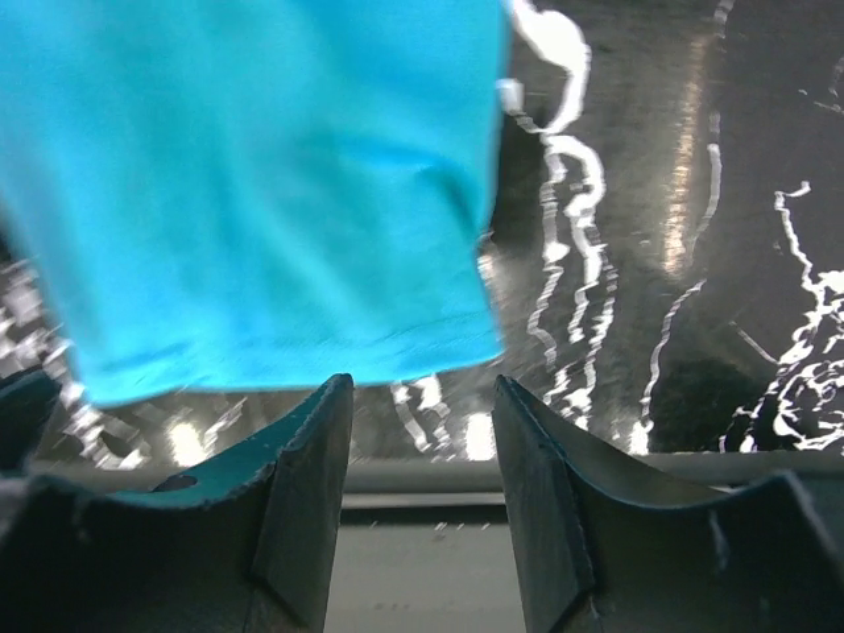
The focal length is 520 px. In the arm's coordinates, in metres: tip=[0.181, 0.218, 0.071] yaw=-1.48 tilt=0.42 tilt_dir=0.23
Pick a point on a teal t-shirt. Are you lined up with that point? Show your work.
Teal t-shirt: pixel (251, 185)
Where the gripper would land: (428, 331)
Offset right in the image ≈ -0.058 m
Offset up in the image ≈ 0.050 m
Image right, in the arm's axes = (cos(yaw), sin(yaw)) = (cos(-1.48), sin(-1.48)) = (0.091, -0.996)
Image up, in the arm's axes = (-sin(yaw), cos(yaw)) = (0.996, 0.091)
Move = offset right × image right + offset up × image up = -0.058 × (0.091, -0.996) + 0.050 × (0.996, 0.091) = (0.045, 0.062) m
Target = tip + move = (0.181, 0.218) + (0.045, 0.062) = (0.226, 0.280) m
Length of the move = √(0.045² + 0.062²) = 0.077 m
Lined up (within 0.02 m)? 0.077 ≥ 0.02, so no
